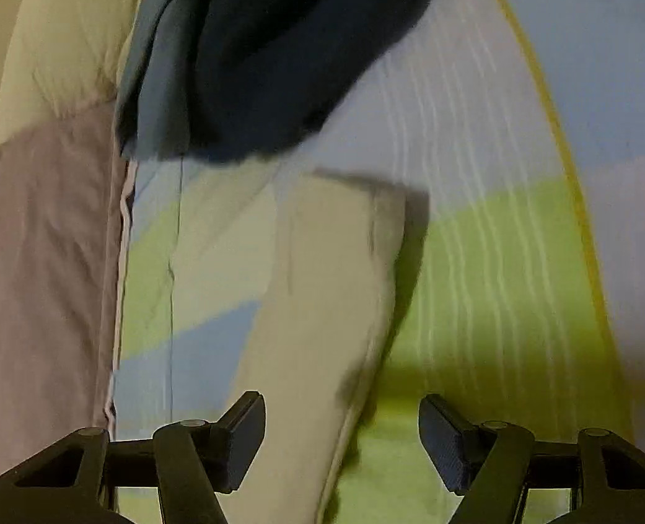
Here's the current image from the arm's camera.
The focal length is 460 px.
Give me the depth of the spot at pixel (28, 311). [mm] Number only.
532
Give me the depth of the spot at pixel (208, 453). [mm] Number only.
92
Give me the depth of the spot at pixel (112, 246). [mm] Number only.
543
